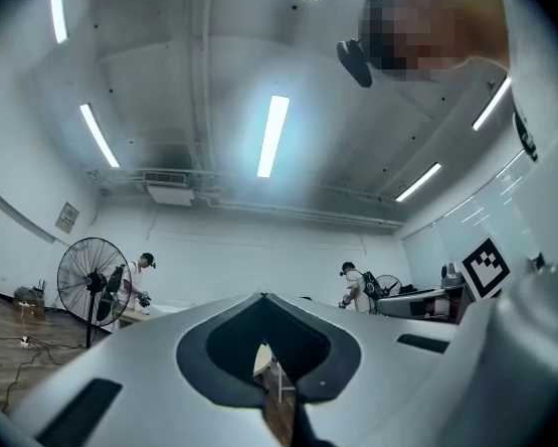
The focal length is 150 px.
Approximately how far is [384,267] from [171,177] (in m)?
5.399

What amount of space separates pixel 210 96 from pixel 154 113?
0.982 m

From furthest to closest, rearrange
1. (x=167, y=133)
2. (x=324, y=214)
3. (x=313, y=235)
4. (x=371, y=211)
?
1. (x=371, y=211)
2. (x=313, y=235)
3. (x=324, y=214)
4. (x=167, y=133)

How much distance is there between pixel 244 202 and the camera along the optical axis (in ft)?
9.103

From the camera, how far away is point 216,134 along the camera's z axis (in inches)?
89.73

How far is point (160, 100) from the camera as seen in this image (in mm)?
1472

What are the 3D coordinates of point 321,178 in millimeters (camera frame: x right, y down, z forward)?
(1066, -1117, 3645)

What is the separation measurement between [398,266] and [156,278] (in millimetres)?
6026

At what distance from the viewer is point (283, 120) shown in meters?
1.486

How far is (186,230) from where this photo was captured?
9.342 ft

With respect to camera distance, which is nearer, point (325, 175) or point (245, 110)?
point (245, 110)

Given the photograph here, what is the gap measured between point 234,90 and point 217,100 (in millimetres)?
306

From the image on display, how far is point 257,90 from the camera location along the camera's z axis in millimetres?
1763

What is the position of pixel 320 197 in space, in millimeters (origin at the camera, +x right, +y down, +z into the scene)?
(1068, -658, 3815)

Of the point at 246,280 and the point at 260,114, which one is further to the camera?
the point at 246,280

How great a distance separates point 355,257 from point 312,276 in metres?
1.331

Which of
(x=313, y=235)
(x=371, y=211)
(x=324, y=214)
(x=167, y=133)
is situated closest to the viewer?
(x=167, y=133)

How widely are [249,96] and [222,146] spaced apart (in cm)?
104.7

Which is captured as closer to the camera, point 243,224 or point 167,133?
point 167,133

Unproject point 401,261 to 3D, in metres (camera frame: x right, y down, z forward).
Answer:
(3.763, 1.173, 3.919)

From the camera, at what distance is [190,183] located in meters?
2.640

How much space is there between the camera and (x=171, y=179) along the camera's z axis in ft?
7.481

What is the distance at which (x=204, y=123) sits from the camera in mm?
2045
